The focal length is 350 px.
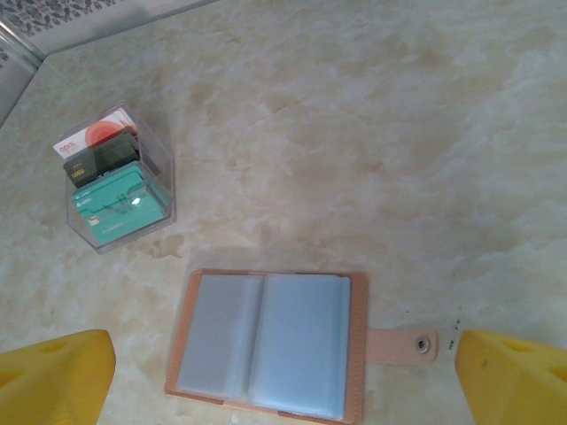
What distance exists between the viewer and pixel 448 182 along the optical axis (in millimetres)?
274

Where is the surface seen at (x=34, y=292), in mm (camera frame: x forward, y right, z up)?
(405, -293, -90)

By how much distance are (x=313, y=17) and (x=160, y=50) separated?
0.26 m

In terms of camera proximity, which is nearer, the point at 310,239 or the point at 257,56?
the point at 310,239

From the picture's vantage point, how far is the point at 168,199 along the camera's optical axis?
14.74 inches

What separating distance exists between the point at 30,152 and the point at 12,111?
0.19m

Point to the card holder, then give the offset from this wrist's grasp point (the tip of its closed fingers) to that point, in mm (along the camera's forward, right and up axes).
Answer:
(266, 345), offset (168, -14, -62)

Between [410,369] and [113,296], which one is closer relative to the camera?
[410,369]

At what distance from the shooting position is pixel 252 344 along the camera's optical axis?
0.27m

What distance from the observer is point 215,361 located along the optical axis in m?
0.27

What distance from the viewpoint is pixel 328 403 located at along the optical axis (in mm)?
229

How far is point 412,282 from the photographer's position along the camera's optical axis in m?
0.25

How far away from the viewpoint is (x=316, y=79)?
0.39m

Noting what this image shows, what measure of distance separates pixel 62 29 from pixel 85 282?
23.60 inches

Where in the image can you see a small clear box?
(118, 181)

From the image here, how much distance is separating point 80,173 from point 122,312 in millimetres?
161

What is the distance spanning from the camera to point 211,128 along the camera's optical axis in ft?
1.37

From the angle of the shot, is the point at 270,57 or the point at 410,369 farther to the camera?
the point at 270,57

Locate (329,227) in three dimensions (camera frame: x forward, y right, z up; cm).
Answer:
(29.8, 3.9, -0.9)
